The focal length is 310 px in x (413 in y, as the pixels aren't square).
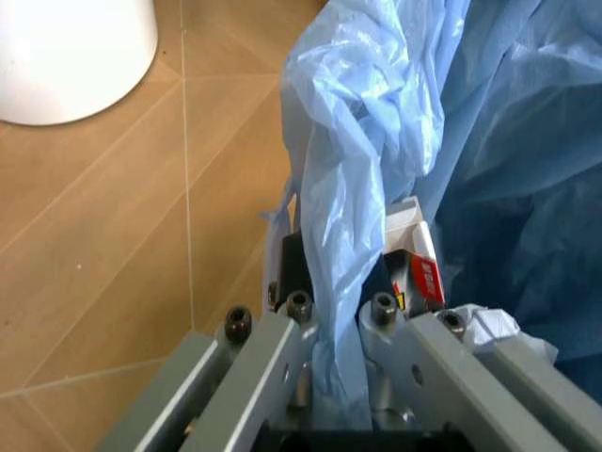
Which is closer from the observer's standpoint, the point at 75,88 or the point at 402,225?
the point at 402,225

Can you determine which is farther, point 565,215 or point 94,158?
point 94,158

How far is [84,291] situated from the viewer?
425mm

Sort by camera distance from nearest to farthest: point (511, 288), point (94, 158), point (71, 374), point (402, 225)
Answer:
1. point (402, 225)
2. point (511, 288)
3. point (71, 374)
4. point (94, 158)

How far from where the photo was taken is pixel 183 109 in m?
0.567

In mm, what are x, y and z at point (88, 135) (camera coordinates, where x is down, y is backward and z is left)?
(-120, -517, 361)

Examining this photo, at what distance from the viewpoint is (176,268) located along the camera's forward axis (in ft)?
1.499

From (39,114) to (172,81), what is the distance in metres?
0.214

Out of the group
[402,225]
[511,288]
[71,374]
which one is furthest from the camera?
[71,374]

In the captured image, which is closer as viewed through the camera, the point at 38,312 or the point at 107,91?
the point at 38,312

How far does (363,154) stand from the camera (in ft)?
0.279

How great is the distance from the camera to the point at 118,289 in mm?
433

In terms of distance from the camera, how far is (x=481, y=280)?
0.233m

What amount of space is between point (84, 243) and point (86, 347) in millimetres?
118

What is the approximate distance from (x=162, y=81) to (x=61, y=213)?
25.1 centimetres

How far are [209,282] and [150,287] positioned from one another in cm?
8.2

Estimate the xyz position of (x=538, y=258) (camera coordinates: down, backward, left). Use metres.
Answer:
(0.014, -0.195, -0.154)

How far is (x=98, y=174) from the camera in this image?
492 mm

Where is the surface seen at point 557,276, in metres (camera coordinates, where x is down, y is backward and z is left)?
(0.022, -0.189, -0.160)

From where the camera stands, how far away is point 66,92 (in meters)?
0.480

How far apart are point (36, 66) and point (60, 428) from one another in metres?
0.379

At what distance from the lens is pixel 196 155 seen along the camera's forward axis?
534 millimetres

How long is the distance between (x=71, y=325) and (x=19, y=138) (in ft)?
0.893
